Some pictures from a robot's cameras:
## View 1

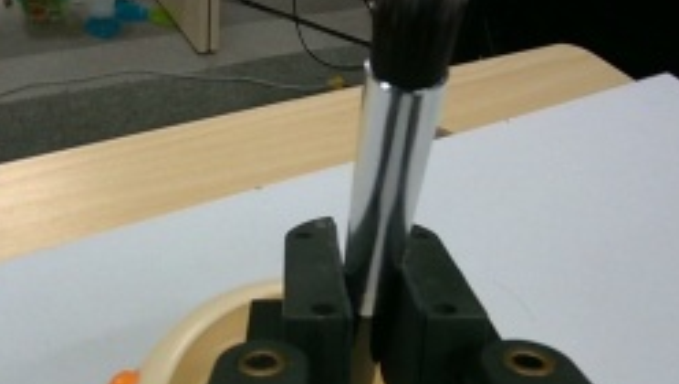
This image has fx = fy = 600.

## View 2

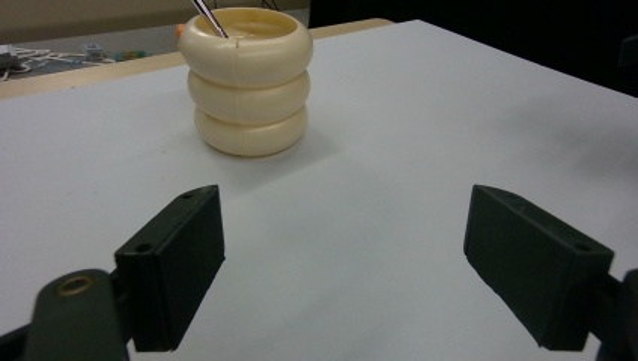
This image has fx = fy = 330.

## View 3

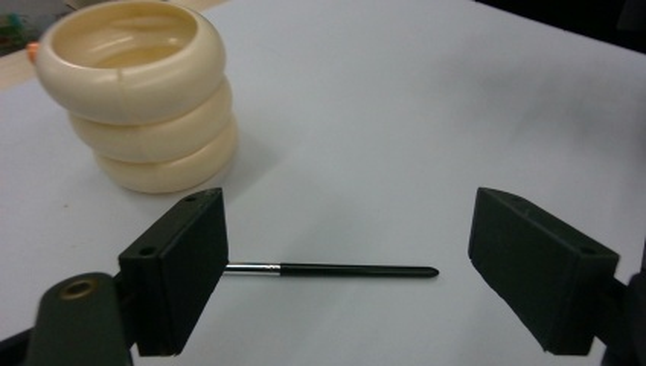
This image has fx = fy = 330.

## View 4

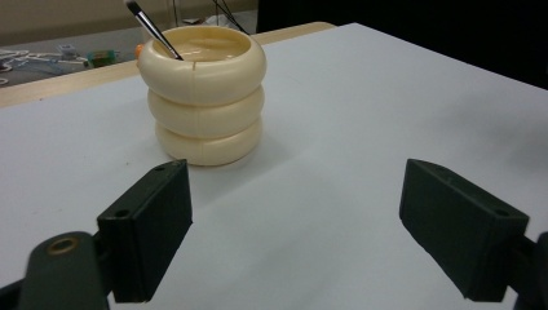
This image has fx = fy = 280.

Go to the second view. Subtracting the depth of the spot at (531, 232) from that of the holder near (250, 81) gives 15.8 cm.
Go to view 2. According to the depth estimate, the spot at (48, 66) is 174.5 cm from the camera.
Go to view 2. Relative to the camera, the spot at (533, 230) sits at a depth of 7.5 cm.
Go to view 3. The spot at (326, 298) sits 19.9 cm from the camera.
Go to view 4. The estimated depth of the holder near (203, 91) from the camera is 20.3 cm.
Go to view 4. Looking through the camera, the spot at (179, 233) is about 8.8 cm away.
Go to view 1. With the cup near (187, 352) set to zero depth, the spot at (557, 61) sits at 42.2 cm.
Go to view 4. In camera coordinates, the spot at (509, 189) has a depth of 27.1 cm.
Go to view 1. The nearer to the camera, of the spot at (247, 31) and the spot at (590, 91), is the spot at (590, 91).
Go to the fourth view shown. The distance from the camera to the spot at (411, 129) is 33.4 cm.
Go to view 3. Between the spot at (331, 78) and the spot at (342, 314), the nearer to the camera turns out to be the spot at (342, 314).
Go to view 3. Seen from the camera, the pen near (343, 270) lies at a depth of 20.8 cm.
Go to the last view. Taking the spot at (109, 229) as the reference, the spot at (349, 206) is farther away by 17.2 cm.
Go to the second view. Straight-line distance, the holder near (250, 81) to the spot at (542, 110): 37.3 cm.
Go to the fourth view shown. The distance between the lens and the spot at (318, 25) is 67.5 cm.
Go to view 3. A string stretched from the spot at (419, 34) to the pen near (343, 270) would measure 34.7 cm.
